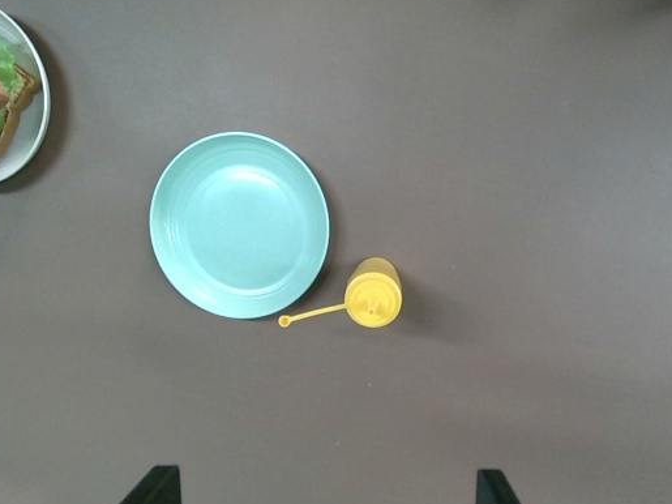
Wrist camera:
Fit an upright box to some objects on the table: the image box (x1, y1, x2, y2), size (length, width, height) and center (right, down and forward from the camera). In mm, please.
yellow plastic bottle: [279, 257, 402, 328]; [98, 49, 142]; [15, 32, 492] mm
turquoise plate: [150, 133, 330, 319]; [195, 191, 22]; [-103, -25, 566] mm

